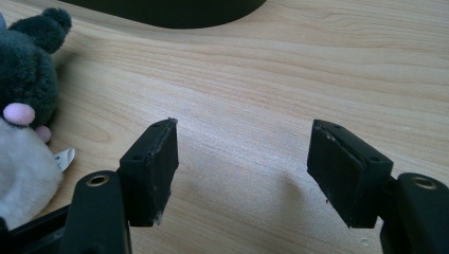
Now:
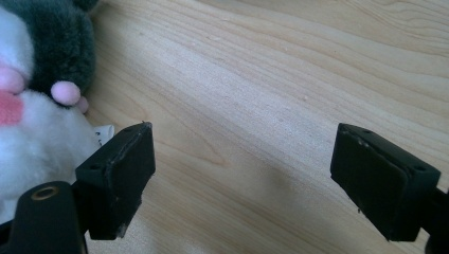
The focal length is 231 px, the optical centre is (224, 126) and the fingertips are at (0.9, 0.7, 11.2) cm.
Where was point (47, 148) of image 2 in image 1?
out of view
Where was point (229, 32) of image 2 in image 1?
[185, 58]
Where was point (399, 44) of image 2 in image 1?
[342, 44]
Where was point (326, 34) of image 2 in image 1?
[274, 46]
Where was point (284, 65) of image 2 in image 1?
[239, 75]
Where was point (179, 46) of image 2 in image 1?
[139, 75]
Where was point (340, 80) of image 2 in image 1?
[294, 80]
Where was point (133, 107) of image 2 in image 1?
[97, 132]
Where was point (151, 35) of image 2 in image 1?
[114, 70]
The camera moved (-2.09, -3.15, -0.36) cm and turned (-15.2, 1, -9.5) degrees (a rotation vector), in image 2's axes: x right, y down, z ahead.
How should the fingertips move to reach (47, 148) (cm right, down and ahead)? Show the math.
Match in image 1: out of view, so can't triangulate
Depth ≈ 7.3 cm
Right of the camera = (x - centre x) * depth / focal length = (47 - 224) * 7.3 / 231 = -5.6 cm
Down from the camera = (y - centre y) * depth / focal length = (148 - 126) * 7.3 / 231 = 0.7 cm
From the fingertips = (right, down, depth) - fingertips = (-5.6, 0.7, 7.3) - (0.9, 0.7, 11.2) = (-6.5, 0.0, -3.9) cm
Would the fingertips close on that exact spot? no
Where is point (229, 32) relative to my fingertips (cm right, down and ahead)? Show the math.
Match in image 1: (185, 58)
Lens distortion: small
Without the rotation = (185, 58) rotated by (15.2, -1, 9.5) degrees = (194, -23)
Disparity in y = -23 - 32 = -55 px
Pixels from centre = -23 - 126 = -149 px
Depth = (focal length * move down - pixels from centre * move ahead) / disparity = (231 * (-3.15) - (-149) * (-0.36)) / (-55) = (-727.65 - 53.64) / (-55) = -781.29 / (-55) = 14.2 cm
Right of the camera = (x - centre x) * depth / focal length = (229 - 224) * 14.2 / 231 = 0.3 cm
Down from the camera = (y - centre y) * depth / focal length = (32 - 126) * 14.2 / 231 = -5.8 cm
From the fingertips = (right, down, depth) - fingertips = (0.3, -5.8, 14.2) - (0.9, 0.7, 11.2) = (-0.6, -6.5, 3.0) cm
Would the fingertips close on that exact spot? no
